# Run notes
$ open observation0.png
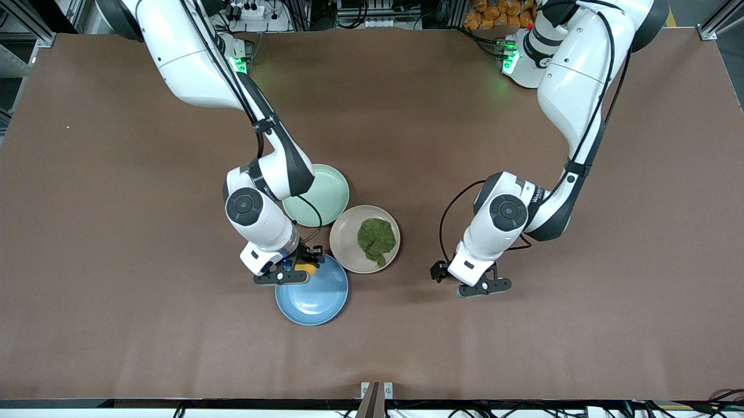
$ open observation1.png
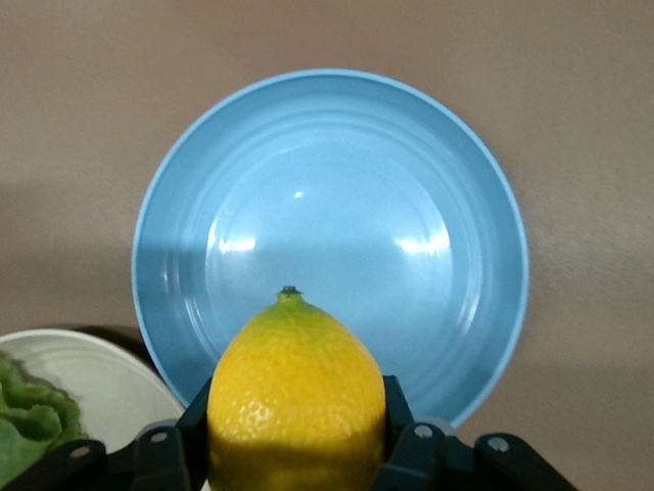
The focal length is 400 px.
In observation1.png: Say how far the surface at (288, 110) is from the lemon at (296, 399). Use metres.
~0.157 m

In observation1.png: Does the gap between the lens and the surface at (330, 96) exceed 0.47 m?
No

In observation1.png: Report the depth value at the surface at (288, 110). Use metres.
~0.213 m

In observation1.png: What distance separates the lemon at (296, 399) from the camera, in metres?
~0.106 m

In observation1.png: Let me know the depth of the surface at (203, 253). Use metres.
~0.225 m

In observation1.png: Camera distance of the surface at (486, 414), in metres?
~0.210 m

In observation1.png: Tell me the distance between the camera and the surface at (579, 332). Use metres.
~0.203 m

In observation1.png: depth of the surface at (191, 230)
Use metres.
~0.223 m

